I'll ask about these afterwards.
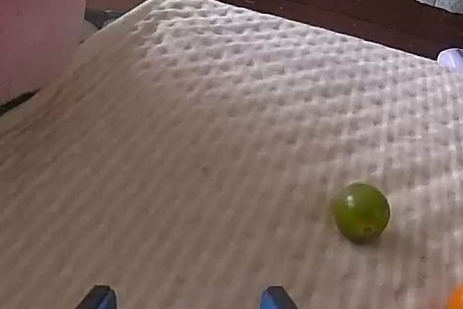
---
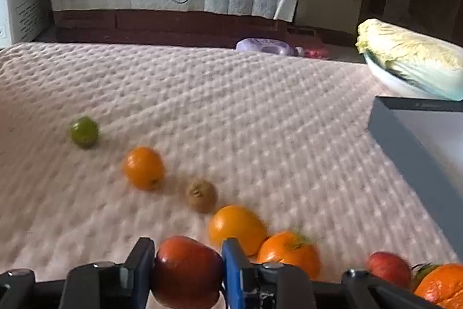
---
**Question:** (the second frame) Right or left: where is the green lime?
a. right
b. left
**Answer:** b

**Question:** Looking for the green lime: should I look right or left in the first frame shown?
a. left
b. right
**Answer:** b

